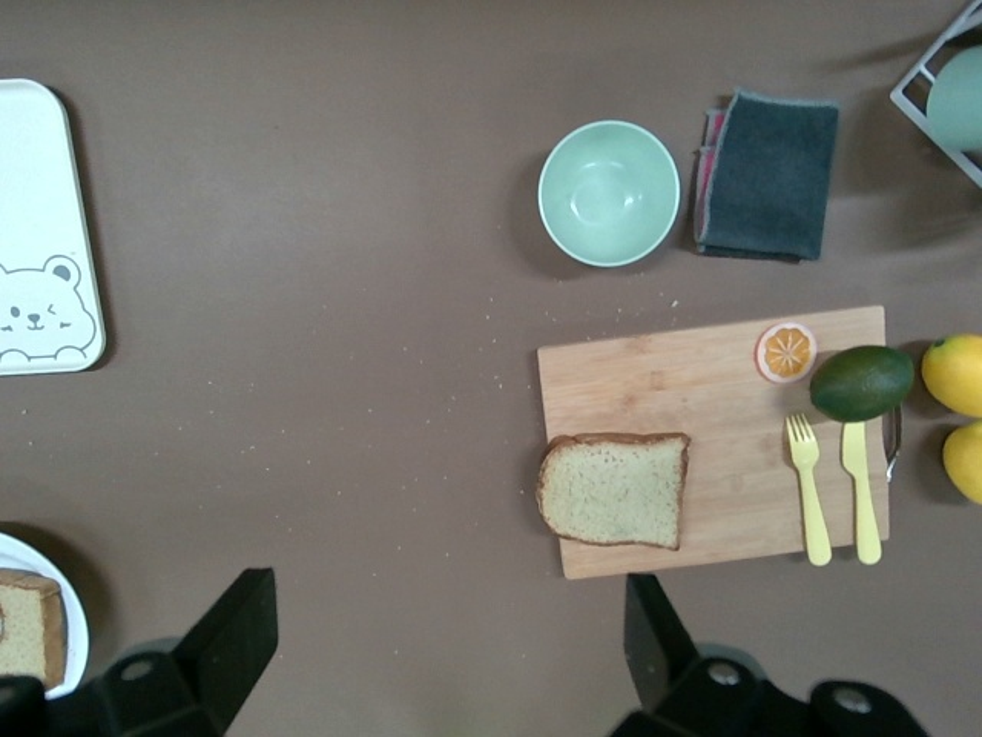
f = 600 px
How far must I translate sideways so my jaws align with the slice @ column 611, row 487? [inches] right by 5.0 inches
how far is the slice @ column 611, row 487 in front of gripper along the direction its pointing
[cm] 39.4 centimeters
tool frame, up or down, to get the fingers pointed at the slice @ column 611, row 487 down
